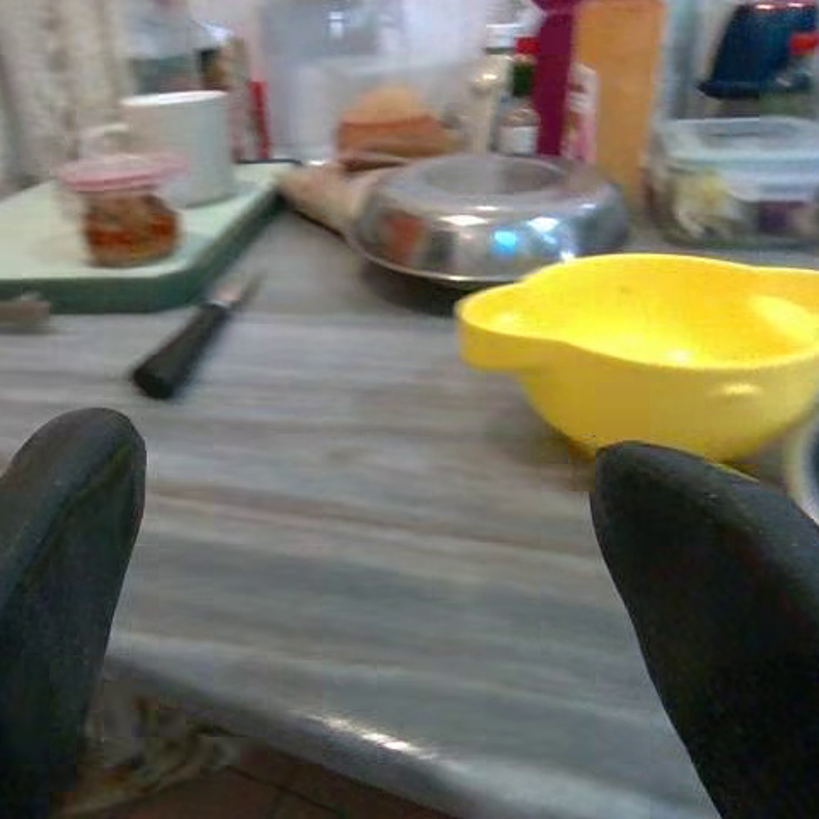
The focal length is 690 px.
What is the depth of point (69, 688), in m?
0.073
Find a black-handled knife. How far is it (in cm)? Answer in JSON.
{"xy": [169, 367], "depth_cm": 32.8}
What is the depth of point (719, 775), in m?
0.071
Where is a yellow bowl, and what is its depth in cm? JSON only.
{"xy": [654, 345], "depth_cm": 28.0}
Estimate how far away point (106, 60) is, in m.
0.760
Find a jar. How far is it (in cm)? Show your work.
Pixel: (123, 217)
Edge pixels: (70, 210), (174, 210)
Apparent size = 174 − 70 = 104 px
True size ≈ 6.3 cm
Distance from the camera = focal length × true size / apparent size = 690 × 6.3 / 104 = 41.8 cm
